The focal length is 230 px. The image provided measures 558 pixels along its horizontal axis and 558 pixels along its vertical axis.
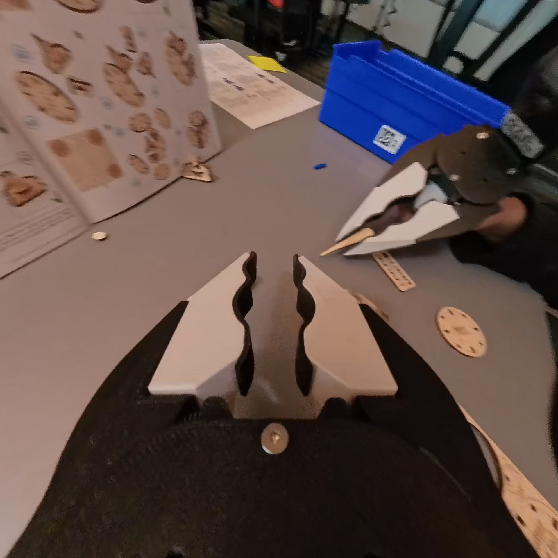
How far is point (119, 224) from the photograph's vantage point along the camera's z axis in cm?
21.2

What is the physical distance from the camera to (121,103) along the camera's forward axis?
0.625ft

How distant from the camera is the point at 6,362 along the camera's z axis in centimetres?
14.1

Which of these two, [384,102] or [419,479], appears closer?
[419,479]

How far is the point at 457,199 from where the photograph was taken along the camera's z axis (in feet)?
0.692

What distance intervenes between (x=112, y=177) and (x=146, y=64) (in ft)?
0.322

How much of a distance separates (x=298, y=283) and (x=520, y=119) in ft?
0.685

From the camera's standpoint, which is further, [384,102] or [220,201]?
[384,102]

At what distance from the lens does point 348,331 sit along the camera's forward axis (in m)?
0.082

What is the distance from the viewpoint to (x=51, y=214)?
17.7cm

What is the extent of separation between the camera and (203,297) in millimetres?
97

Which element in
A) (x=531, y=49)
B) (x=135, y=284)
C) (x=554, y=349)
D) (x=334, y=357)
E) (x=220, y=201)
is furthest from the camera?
(x=531, y=49)

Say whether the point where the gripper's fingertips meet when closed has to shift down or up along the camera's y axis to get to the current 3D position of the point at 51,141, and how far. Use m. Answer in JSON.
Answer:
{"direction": "up", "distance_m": 0.081}

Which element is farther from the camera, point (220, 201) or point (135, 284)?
point (220, 201)

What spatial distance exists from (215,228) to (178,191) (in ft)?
0.206

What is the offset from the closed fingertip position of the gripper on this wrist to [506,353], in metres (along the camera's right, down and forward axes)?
(0.235, 0.092, 0.089)

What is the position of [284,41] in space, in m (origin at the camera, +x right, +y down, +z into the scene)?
(0.040, -1.876, 1.846)

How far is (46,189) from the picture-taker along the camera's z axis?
0.170 metres

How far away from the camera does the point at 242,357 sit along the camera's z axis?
0.073 metres

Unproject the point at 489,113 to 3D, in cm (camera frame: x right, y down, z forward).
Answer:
(39.2, -30.9, 43.7)

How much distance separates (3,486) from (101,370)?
60 mm

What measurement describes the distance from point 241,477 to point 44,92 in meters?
0.242

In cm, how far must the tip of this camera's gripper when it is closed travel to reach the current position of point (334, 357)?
9.1

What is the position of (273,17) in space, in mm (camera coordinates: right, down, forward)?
(-42, -1960, 1752)

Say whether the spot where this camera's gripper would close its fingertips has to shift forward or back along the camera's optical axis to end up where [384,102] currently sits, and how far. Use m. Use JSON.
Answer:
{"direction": "forward", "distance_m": 0.206}

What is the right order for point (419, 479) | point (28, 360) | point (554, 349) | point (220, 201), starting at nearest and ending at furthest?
point (419, 479) < point (28, 360) < point (220, 201) < point (554, 349)

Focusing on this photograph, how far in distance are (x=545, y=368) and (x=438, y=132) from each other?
329mm
